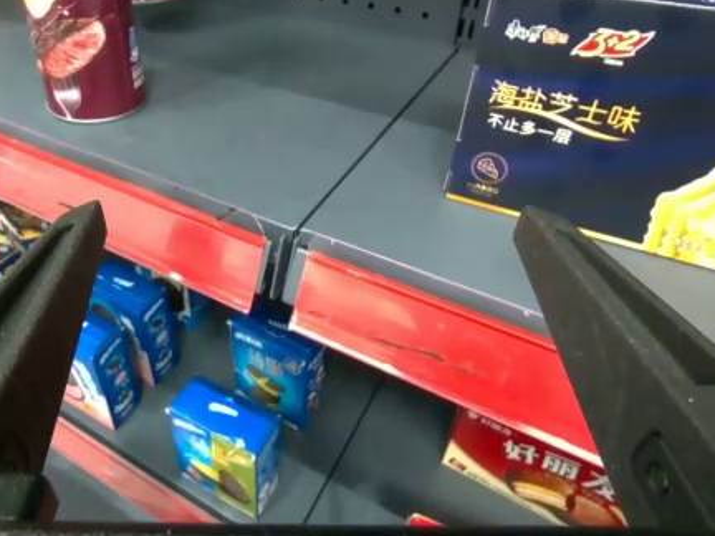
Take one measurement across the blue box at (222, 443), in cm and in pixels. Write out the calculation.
Physical size: about 12.5 cm
Edges: (168, 415), (277, 472)
Size in pixels = sqrt((277 - 168)^2 + (472 - 415)^2) = 123 px
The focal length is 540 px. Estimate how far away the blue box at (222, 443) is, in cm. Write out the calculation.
Depth = focal length * physical size / size in pixels = 540 * 12.5 / 123 = 54.9 cm
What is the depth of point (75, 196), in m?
0.327
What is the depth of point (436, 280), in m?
0.248
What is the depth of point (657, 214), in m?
0.256
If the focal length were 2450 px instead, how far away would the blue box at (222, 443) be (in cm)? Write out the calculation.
Depth = focal length * physical size / size in pixels = 2450 * 12.5 / 123 = 249.0 cm
